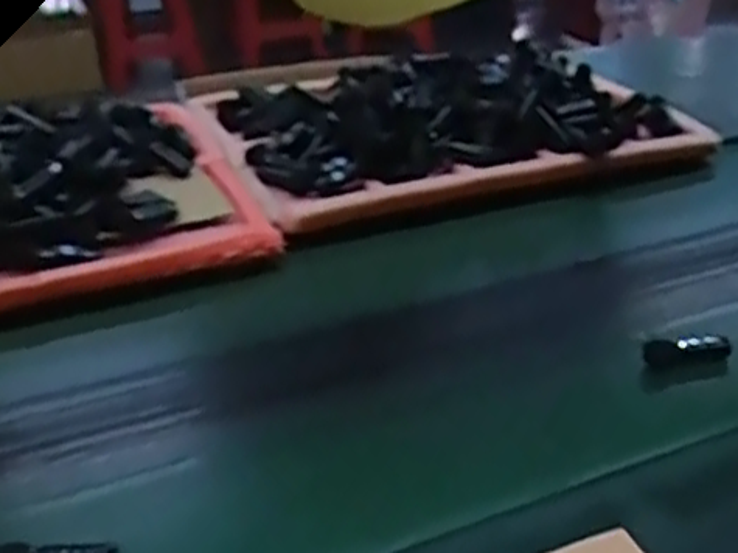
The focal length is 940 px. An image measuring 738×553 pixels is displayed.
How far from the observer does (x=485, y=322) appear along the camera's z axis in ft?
2.505

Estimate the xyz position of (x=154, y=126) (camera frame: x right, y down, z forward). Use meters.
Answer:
(-0.207, -0.145, 0.926)

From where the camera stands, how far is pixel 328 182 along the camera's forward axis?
2.920 ft

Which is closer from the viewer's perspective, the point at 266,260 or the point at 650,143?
the point at 266,260

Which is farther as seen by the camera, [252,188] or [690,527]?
[252,188]

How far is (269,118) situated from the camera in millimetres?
1020

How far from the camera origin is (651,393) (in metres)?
0.711

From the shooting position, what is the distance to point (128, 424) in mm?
636

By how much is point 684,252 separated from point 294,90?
473 millimetres

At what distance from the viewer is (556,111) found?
38.79 inches

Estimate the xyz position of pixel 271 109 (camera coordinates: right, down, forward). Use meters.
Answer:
(-0.105, -0.180, 1.026)

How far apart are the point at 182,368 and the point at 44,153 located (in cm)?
27.0

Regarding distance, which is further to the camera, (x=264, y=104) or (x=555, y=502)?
(x=264, y=104)

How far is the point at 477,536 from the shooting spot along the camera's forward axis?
517 millimetres

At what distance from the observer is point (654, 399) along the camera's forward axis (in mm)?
730

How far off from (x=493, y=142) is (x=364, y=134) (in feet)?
0.447

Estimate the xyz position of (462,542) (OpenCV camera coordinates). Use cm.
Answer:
(5.1, 14.6, 51.4)

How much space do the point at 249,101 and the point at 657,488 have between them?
664 millimetres

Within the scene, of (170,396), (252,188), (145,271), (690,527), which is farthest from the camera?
(252,188)

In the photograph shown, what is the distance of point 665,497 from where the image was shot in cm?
54.4

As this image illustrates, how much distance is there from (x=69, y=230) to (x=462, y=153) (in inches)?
14.71

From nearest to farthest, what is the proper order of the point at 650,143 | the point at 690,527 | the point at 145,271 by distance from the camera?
the point at 690,527, the point at 145,271, the point at 650,143

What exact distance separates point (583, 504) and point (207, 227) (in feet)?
1.430
